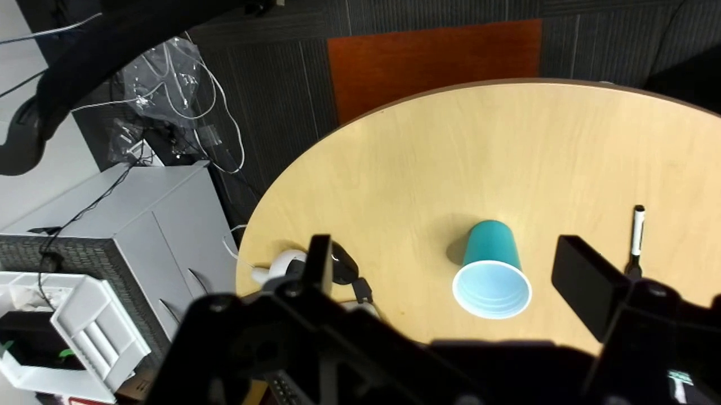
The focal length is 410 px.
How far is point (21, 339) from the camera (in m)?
1.297
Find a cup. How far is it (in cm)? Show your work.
Pixel: (493, 248)
Edge pixels: (471, 231), (502, 318)
Apparent size = √((502 - 471)² + (318 - 231)²) = 92 px
True size ≈ 12.6 cm
Distance = focal length · true size / apparent size = 410 · 12.6 / 92 = 56.2 cm
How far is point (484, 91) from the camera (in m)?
0.518
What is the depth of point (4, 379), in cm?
139.8
